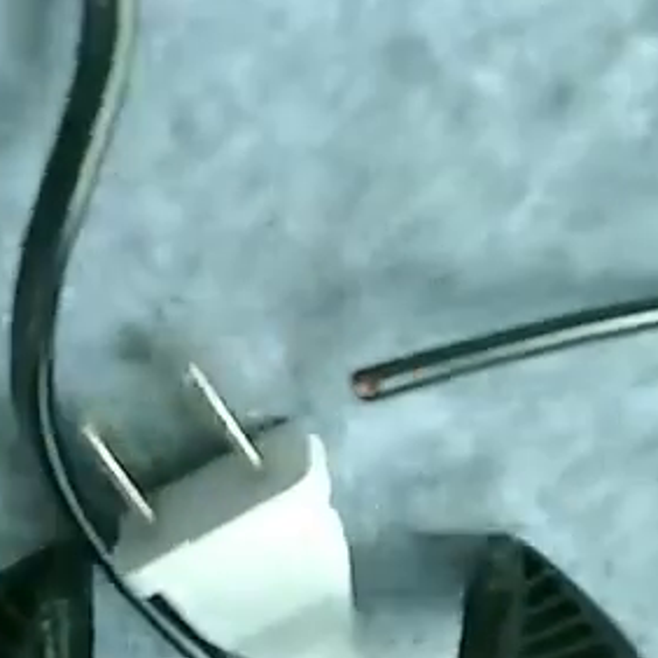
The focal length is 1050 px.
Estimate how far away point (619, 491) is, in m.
0.124
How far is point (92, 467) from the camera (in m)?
0.122
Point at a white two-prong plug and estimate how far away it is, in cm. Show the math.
Location: (236, 544)
Endpoints: (170, 603), (346, 542)
Apparent span = sqrt((346 - 170)**2 + (603 - 542)**2) = 186 px
Real span ~ 2.2 cm
Distance from the camera = focal length * real span / apparent span = 1050 * 2.2 / 186 = 12.4 cm
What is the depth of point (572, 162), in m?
0.105
